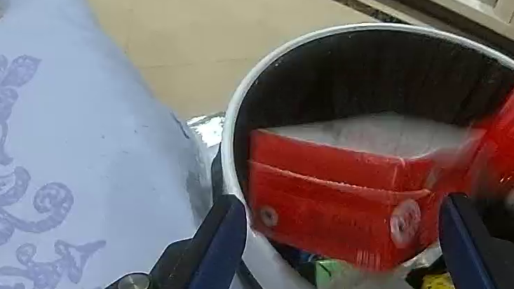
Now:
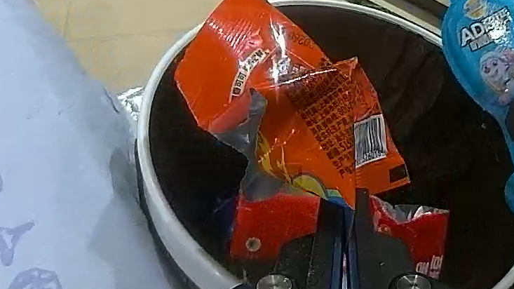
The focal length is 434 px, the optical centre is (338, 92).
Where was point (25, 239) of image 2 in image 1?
[95, 258]
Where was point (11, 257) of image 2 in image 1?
[79, 275]
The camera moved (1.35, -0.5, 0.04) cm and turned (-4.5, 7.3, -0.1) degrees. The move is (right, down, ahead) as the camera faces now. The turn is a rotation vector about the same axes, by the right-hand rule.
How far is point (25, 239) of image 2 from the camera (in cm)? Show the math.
Same point in image 1: (95, 258)
Lens distortion: too large to triangulate
Depth ~ 14.4 cm
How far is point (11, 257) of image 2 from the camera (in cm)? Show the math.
Same point in image 1: (79, 275)
Lens distortion: too large to triangulate
Depth ~ 13.7 cm
